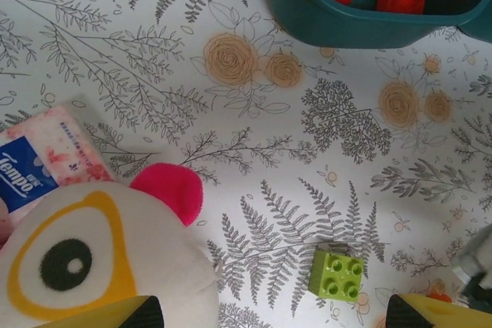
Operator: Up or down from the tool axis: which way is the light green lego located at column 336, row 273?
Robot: Down.
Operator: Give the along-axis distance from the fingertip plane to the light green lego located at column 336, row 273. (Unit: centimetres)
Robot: Approx. 11.0 centimetres.
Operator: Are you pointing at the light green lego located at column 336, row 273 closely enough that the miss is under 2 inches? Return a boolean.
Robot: False
